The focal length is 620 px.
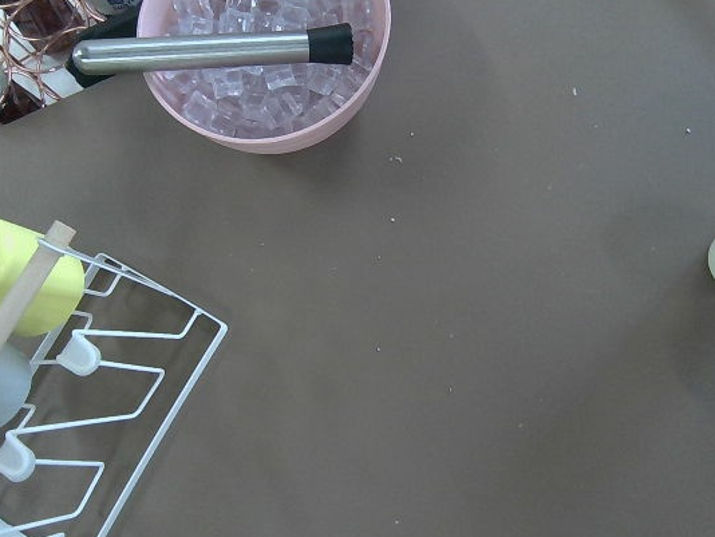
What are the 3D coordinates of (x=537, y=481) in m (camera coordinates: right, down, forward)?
(0.138, 0.163, 0.479)

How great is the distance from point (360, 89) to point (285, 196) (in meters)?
0.13

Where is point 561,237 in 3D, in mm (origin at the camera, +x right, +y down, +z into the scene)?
(170, -26, 517)

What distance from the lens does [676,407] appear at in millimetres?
481

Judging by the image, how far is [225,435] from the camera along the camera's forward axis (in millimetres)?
508

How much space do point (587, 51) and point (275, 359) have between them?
0.38 meters

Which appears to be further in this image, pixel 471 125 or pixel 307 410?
pixel 471 125

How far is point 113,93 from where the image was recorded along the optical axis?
0.58 metres

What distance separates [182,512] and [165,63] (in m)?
0.35

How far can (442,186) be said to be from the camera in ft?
1.76

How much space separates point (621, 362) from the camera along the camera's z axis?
492mm

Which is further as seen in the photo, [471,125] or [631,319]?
[471,125]

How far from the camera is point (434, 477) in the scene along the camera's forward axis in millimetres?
487

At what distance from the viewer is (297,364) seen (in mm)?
514

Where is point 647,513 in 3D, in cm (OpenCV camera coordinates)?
(21.7, 18.4, 46.8)

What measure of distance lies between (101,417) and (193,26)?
332 mm

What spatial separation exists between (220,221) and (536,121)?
28.9cm

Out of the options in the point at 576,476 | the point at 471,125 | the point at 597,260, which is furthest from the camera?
the point at 471,125

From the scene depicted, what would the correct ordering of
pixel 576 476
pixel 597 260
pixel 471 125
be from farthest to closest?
1. pixel 471 125
2. pixel 597 260
3. pixel 576 476

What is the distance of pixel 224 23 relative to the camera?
515 mm

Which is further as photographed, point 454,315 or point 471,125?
point 471,125

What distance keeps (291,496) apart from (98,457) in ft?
0.54

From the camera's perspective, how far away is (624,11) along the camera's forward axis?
554 millimetres
